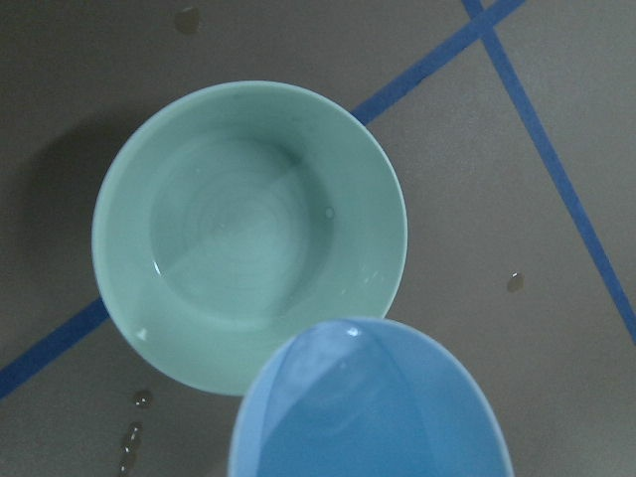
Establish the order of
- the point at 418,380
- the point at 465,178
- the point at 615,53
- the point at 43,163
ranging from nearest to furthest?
the point at 418,380
the point at 43,163
the point at 465,178
the point at 615,53

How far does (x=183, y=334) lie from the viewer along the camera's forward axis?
19.3 centimetres

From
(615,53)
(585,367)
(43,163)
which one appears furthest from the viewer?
(585,367)

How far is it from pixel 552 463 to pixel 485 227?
16.9cm

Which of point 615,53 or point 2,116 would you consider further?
point 615,53

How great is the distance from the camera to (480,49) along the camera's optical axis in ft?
0.800

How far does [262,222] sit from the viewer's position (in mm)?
215

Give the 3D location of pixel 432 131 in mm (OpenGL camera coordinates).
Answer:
(60, 55, -241)

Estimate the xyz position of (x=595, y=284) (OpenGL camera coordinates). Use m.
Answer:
(0.176, -0.030, -0.290)

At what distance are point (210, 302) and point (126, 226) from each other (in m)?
0.053

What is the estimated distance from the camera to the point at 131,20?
0.627 ft

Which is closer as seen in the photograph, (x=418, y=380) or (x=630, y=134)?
(x=418, y=380)

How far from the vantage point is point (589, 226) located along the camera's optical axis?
283 millimetres

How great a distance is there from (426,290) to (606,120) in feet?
0.506

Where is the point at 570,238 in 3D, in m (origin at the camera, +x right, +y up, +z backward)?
(0.154, -0.001, -0.279)

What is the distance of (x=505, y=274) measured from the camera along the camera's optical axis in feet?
0.877

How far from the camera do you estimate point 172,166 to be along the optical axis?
7.66 inches

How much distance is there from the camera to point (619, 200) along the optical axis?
28.7cm

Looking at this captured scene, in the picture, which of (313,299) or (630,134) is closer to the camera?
(313,299)

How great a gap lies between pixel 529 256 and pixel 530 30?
128mm

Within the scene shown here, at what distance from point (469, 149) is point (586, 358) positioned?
0.533 feet

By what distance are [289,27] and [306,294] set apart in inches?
4.95

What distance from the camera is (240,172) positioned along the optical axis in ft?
0.683
